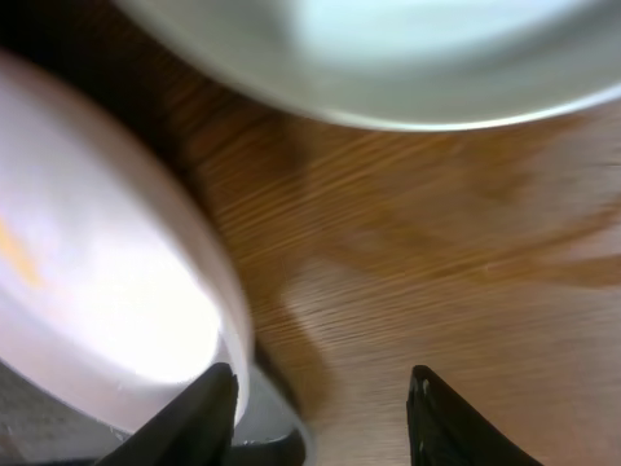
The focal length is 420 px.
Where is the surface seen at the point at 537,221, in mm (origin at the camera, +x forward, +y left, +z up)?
(125, -69, 3)

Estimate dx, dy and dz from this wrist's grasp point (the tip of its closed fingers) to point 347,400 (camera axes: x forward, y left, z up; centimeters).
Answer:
(10.1, -1.6, -4.4)

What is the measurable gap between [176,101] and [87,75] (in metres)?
0.03

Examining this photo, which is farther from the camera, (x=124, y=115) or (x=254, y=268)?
(x=254, y=268)

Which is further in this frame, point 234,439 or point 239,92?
point 234,439

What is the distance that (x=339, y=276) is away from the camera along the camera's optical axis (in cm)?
15.8

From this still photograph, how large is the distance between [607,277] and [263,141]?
117 mm

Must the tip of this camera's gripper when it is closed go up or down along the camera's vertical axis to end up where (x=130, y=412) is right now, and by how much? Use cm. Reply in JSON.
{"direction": "down", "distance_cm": 5.7}

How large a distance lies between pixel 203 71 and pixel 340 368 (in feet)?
0.43

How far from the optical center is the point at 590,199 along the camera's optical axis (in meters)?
0.12

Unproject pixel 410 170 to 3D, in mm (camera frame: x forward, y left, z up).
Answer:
(128, -31, 19)

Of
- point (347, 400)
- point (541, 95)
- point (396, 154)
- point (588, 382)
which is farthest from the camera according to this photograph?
point (347, 400)

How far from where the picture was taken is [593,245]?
0.12 m

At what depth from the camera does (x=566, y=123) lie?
0.356 feet

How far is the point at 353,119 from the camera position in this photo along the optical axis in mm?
109

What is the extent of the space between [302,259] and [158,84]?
77 mm

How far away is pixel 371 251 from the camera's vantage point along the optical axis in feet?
0.48

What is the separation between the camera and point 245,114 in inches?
5.26

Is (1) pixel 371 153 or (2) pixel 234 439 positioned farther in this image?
(2) pixel 234 439

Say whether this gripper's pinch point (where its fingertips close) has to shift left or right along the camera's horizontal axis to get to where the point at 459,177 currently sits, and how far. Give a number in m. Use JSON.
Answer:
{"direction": "right", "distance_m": 0.043}

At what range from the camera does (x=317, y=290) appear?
0.542ft

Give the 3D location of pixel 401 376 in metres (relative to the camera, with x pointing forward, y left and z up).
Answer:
(0.178, -0.039, -0.061)

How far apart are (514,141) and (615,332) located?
7.7 cm

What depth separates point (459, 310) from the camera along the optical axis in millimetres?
151

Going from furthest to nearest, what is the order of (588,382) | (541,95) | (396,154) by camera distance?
(588,382)
(396,154)
(541,95)

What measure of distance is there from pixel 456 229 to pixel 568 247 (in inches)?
1.33

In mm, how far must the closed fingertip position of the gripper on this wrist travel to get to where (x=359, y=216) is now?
63
